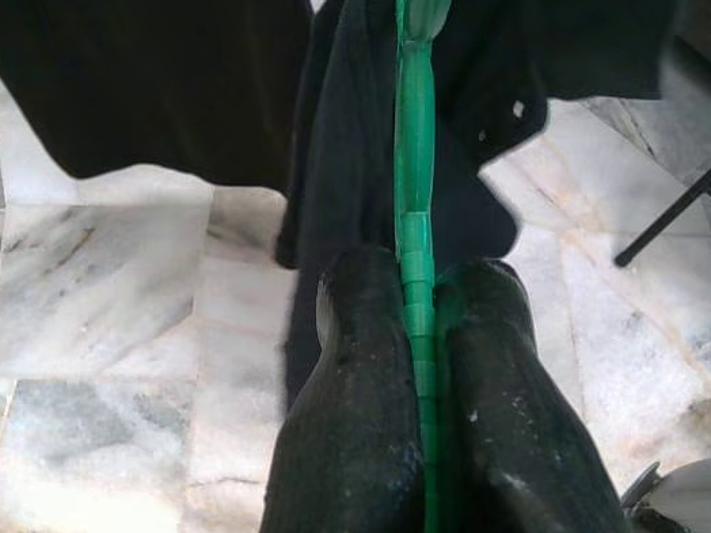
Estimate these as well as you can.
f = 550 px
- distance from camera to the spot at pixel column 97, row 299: 847 millimeters.
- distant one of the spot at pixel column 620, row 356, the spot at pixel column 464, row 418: The spot at pixel column 620, row 356.
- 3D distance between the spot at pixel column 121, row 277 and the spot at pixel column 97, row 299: 49 millimeters.
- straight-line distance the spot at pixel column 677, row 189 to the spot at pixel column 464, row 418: 1150 millimeters.
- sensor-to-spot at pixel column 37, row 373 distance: 788 millimeters.
